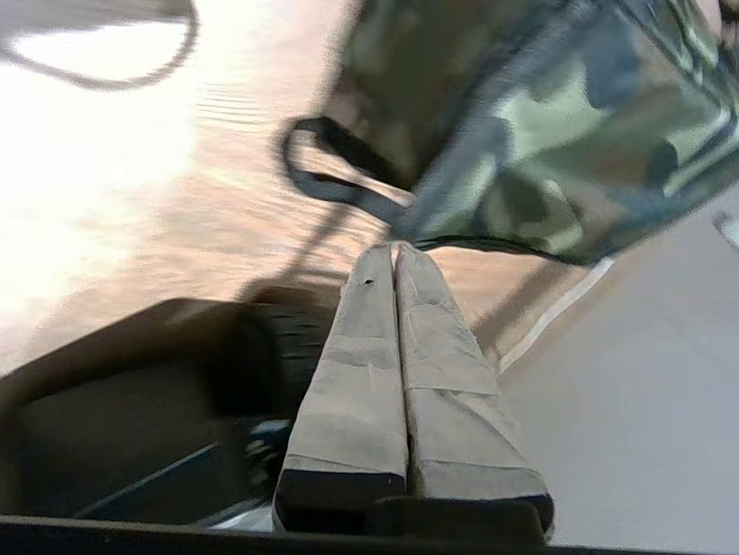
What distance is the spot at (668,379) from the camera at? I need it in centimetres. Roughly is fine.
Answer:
87 centimetres.
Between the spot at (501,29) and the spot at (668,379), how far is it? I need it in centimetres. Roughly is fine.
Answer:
79 centimetres.
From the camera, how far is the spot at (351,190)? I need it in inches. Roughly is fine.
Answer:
20 inches.
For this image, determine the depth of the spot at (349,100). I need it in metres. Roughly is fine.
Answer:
0.41 metres.
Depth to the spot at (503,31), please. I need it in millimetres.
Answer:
296 millimetres.
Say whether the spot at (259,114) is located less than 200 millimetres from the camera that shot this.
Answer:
No.
